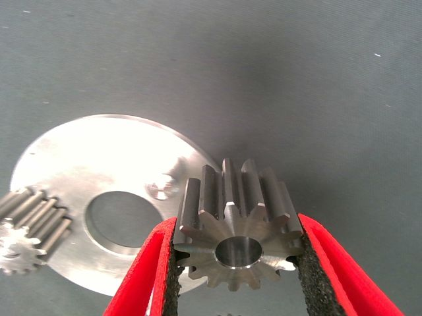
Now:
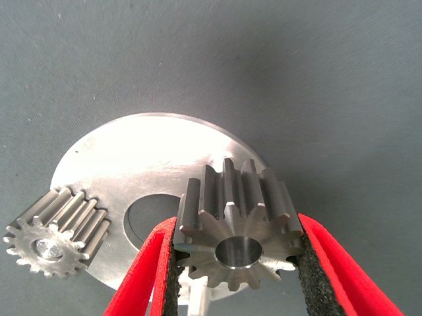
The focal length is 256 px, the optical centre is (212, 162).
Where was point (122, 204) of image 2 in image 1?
[81, 202]
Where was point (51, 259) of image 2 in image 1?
[9, 256]
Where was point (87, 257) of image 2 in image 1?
[43, 253]
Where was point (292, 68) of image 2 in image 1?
[227, 68]
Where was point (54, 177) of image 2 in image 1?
[13, 179]
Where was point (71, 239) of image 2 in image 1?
[26, 236]
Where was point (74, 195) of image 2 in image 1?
[33, 195]
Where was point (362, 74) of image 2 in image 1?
[292, 72]
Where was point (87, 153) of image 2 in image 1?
[43, 154]
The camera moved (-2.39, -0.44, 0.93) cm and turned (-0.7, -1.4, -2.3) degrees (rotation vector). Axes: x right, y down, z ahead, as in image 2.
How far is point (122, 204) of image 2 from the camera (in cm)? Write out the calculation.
Same point in image 1: (81, 202)
Lens distortion: small
Corrected for the turn = (81, 202) rotated by (0.7, 1.4, 2.3) degrees = (88, 193)
Shift in x = 88 - 122 = -34 px
Pixels from centre = 88 - 212 = -124 px
Depth = (focal length · move right - pixels from centre · move ahead) / shift = (256 · (-2.39) - (-124) · 0.93) / (-34) = (-611.84 - (-115.32)) / (-34) = -496.52 / (-34) = 14.6 cm
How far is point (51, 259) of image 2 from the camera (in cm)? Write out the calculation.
Same point in image 1: (9, 256)
Lens distortion: small
Corrected for the turn = (9, 256) rotated by (0.7, 1.4, 2.3) degrees = (16, 243)
Shift in x = 16 - 51 = -35 px
Pixels from centre = 16 - 212 = -196 px
Depth = (focal length · move right - pixels from centre · move ahead) / shift = (256 · (-2.39) - (-196) · 0.93) / (-35) = (-611.84 - (-182.28)) / (-35) = -429.56 / (-35) = 12.3 cm
